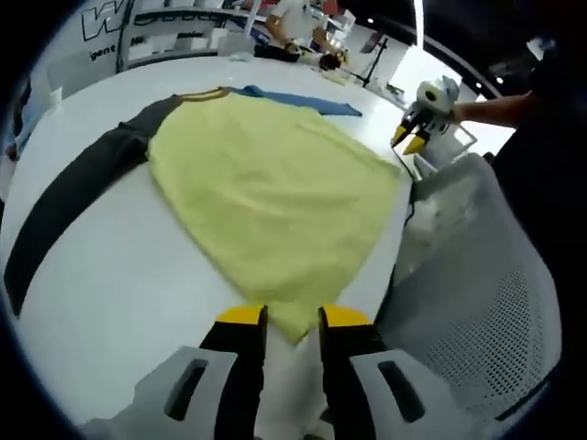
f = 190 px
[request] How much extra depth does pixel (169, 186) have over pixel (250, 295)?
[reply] Approx. 0.028 metres.
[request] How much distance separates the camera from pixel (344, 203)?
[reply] Approx. 0.224 metres.
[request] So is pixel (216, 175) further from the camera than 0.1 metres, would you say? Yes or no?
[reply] Yes.
